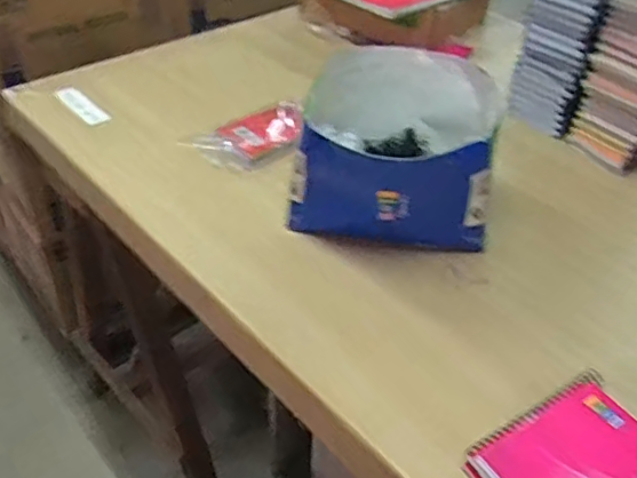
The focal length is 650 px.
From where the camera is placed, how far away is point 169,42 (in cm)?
124.5

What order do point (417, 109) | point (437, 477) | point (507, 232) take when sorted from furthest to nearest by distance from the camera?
point (417, 109) → point (507, 232) → point (437, 477)

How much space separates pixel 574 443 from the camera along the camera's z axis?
0.505 m

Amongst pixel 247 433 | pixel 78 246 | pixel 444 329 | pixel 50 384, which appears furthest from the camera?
pixel 50 384

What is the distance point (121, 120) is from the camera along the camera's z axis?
3.069ft

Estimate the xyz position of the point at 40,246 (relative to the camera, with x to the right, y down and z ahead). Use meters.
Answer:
(-0.627, 0.017, 1.477)

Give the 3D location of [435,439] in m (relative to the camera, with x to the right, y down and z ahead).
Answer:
(0.094, 0.161, 0.526)

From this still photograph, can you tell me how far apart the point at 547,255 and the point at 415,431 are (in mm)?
307

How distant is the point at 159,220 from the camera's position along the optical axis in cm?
72.7

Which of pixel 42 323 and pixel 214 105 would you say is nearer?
pixel 214 105

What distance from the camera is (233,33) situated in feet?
4.080

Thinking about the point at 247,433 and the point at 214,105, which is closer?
the point at 214,105

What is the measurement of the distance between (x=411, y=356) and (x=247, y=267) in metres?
0.192

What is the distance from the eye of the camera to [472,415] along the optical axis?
0.552 m

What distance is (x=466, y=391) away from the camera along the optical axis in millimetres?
577

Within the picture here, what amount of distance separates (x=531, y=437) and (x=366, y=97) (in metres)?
0.474

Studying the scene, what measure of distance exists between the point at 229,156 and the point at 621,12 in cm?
50.3

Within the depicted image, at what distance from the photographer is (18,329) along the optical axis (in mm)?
1927

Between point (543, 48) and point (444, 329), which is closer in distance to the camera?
point (444, 329)

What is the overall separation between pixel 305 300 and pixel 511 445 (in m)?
0.233

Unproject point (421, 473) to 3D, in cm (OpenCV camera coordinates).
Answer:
(7.9, 18.1, 50.4)

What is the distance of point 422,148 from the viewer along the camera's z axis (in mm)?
849

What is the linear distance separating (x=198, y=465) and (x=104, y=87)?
0.737m
